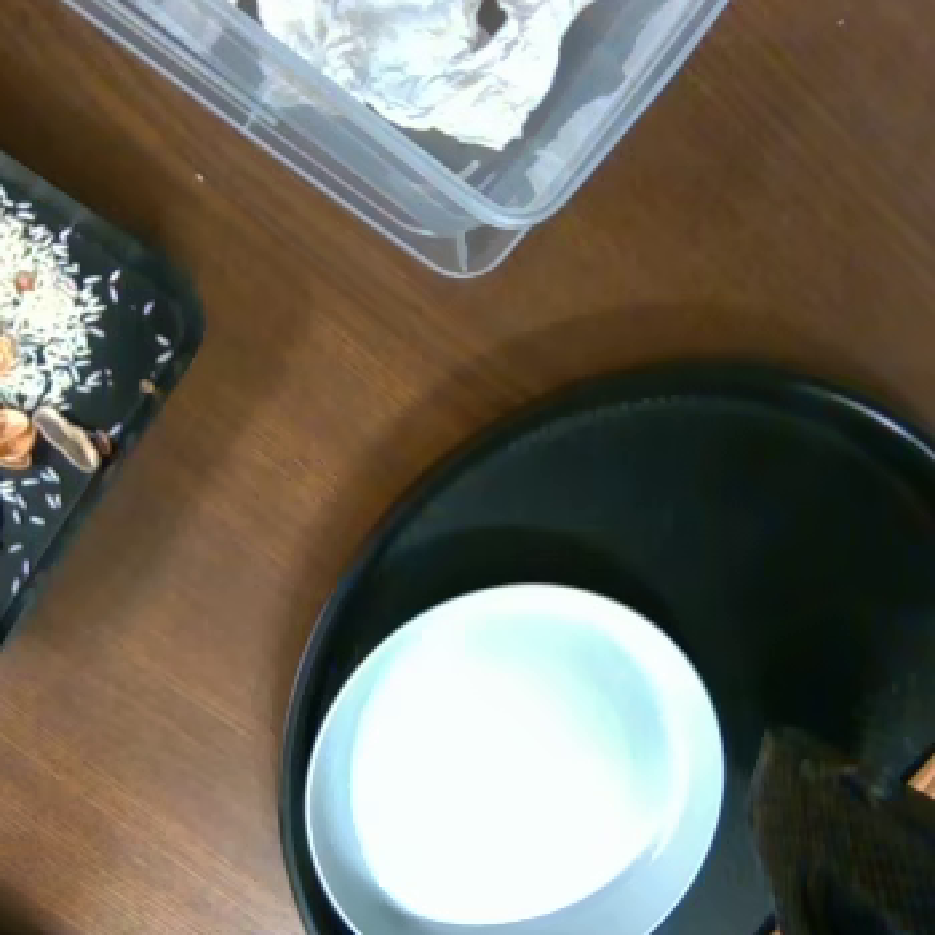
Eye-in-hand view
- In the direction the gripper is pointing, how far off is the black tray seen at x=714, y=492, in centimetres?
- The approach-axis offset between the TCP and the black tray seen at x=714, y=492 is 27.6 centimetres.
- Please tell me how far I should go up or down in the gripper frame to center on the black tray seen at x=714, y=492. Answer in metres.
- In gripper coordinates, the vertical correction needed to align with the black tray seen at x=714, y=492 is 0.108 metres down.
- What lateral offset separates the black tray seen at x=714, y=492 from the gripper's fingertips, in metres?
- The arm's lateral step to align the jaws with the black tray seen at x=714, y=492 is 0.169 metres right.
